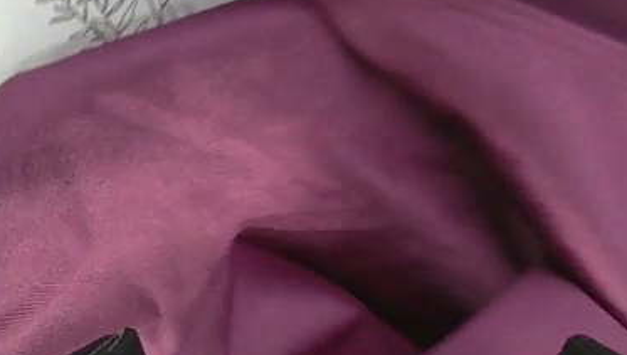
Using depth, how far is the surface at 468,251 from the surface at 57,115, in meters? Around 0.117 m
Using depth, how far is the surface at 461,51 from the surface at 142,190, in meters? Around 0.088 m
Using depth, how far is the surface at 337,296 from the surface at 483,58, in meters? Around 0.068 m
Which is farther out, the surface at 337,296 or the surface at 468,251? The surface at 468,251
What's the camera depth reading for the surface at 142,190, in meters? Around 0.190 m
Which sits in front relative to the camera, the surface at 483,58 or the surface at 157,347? The surface at 483,58
